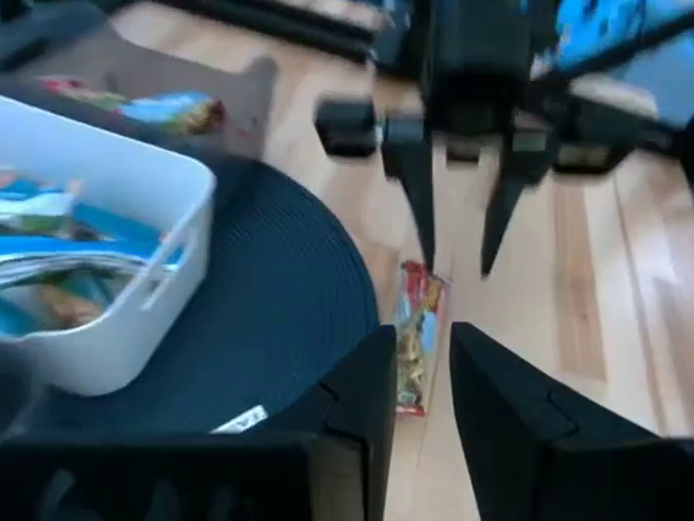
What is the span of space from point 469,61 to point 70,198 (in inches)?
9.75

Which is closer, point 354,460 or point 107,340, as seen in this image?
point 354,460

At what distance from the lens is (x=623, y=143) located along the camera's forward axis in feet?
0.819

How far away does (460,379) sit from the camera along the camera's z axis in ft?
0.299

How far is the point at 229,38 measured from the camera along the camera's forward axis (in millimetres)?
586

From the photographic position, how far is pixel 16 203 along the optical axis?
0.297 meters

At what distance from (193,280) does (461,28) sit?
221mm

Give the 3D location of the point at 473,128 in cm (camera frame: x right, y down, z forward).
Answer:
(7.4, -7.8, 27.0)

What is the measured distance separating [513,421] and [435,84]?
22.5 centimetres

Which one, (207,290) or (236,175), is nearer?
(207,290)

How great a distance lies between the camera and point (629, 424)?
59 mm

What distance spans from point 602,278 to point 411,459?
10.05 inches

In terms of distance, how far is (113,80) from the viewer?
453mm

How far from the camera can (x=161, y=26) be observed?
0.578 metres

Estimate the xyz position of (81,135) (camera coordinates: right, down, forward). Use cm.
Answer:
(-17.0, -8.0, 31.4)

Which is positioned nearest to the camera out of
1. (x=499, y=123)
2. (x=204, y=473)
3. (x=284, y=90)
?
(x=204, y=473)

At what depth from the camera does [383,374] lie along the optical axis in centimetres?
7.9
